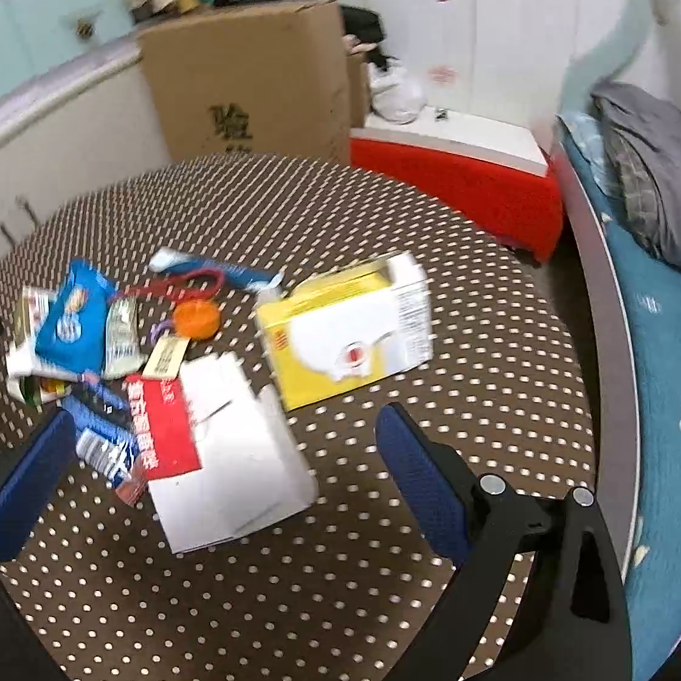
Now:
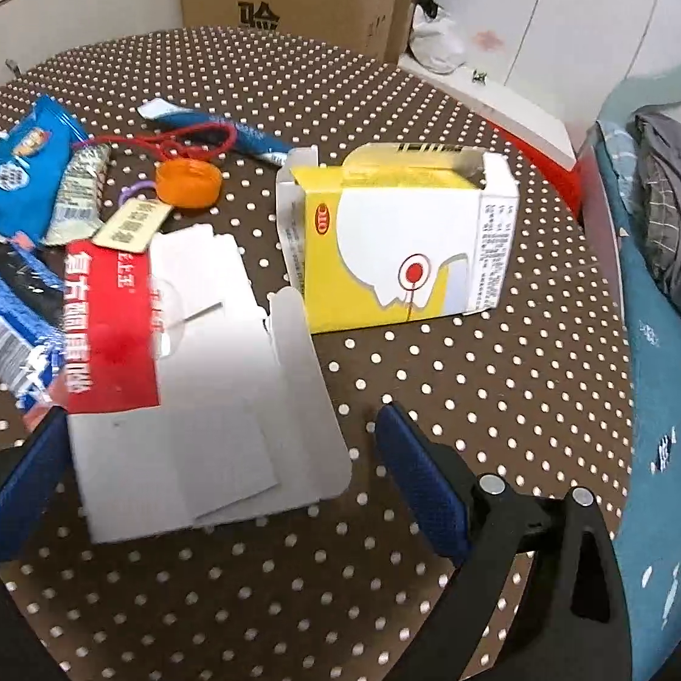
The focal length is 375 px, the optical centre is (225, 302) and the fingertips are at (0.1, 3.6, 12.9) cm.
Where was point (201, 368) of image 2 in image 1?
[224, 442]
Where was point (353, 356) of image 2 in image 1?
[324, 418]
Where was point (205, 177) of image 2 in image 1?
[208, 313]
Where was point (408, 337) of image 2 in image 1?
[362, 397]
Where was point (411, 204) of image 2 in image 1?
[340, 312]
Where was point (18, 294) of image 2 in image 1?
[98, 414]
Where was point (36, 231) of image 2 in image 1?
[98, 368]
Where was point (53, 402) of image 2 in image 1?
[133, 478]
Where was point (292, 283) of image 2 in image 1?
[274, 380]
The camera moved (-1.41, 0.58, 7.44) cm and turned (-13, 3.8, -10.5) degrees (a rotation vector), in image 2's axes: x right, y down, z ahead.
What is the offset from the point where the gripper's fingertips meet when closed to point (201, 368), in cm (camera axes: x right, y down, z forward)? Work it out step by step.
In image 1: (224, 442)
Lens distortion: too large to triangulate
Estimated depth ~ 11.1 cm
Right of the camera = (x - centre x) * depth / focal length = (201 - 225) * 11.1 / 375 = -0.7 cm
Down from the camera = (y - centre y) * depth / focal length = (368 - 302) * 11.1 / 375 = 2.0 cm
Offset = (right, down, depth) - fingertips = (-0.7, 2.0, 11.1) - (0.1, 3.6, 12.9) = (-0.8, -1.6, -1.8) cm
Would closing now pinch that exact spot? no
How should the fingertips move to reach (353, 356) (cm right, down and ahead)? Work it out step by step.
In image 1: (324, 418)
Lens distortion: small
With the camera's turn undone = (324, 418) rotated by (13, -3.8, 10.5) degrees = (280, 342)
Parallax in x = 280 - 353 = -73 px
Pixels from centre = 280 - 225 = 55 px
Depth = (focal length * move right - pixels from centre * move ahead) / parallax = (375 * (-1.41) - 55 * 7.44) / (-73) = (-528.75 - 409.2) / (-73) = -937.95 / (-73) = 12.8 cm
Right of the camera ~ 4.6 cm
Down from the camera ~ 1.9 cm
Offset = (right, down, depth) - fingertips = (4.6, 1.9, 12.8) - (0.1, 3.6, 12.9) = (4.5, -1.7, -0.1) cm
Would closing now pinch that exact spot? maybe
